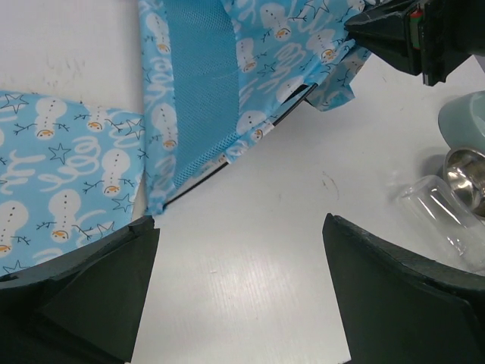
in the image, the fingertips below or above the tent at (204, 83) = below
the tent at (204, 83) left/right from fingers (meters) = 0.051 left
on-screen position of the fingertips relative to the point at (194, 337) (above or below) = above
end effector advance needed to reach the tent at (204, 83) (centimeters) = 27.7
